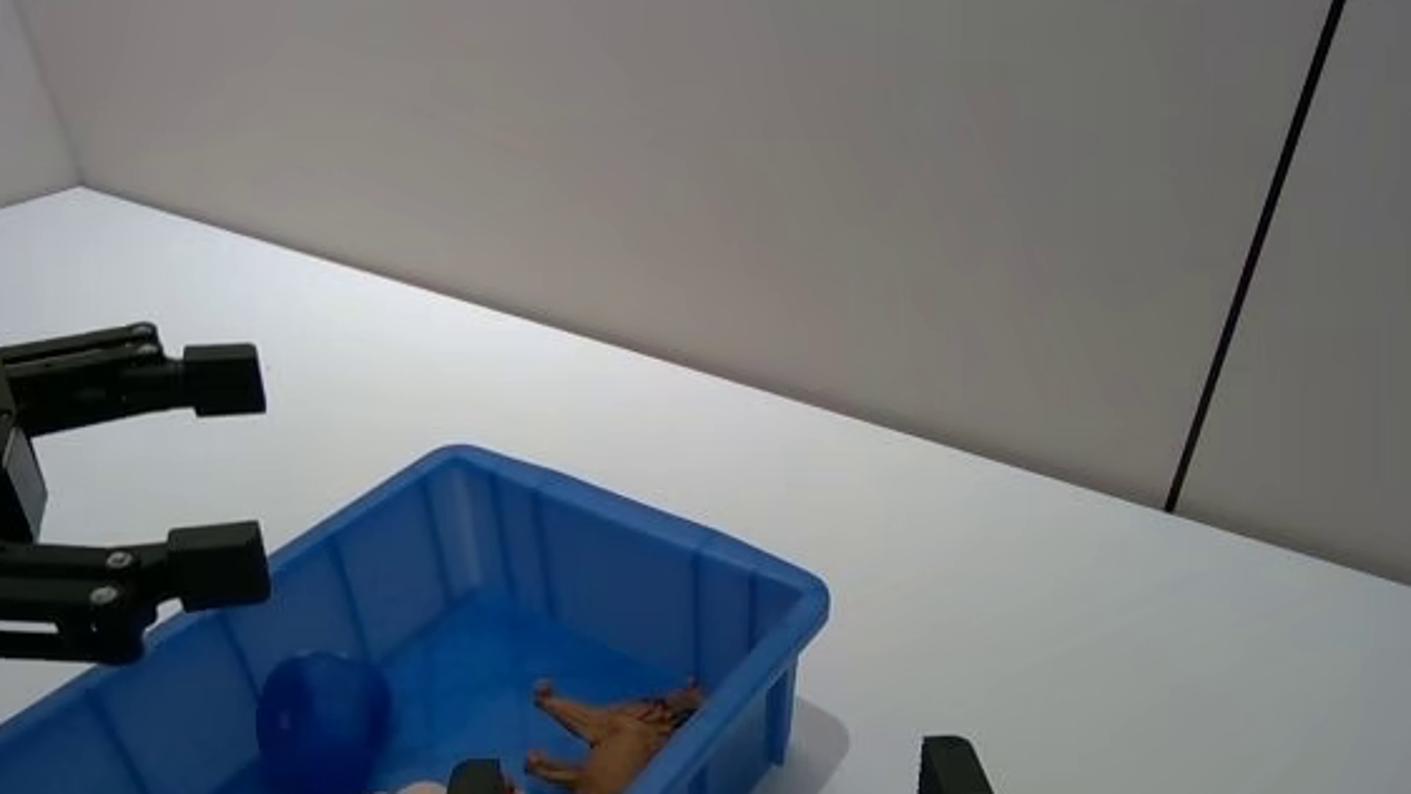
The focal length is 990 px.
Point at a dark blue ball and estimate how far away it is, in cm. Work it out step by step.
Location: (325, 724)
Opposite edges: (257, 720), (386, 741)
Apparent span = √((386 − 257)² + (741 − 720)²) = 131 px
Actual span ≈ 4.4 cm
Depth = focal length × actual span ÷ apparent span = 990 × 4.4 ÷ 131 = 33.3 cm
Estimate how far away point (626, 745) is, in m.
0.325
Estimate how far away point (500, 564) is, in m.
0.420
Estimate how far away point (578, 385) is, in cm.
59.2
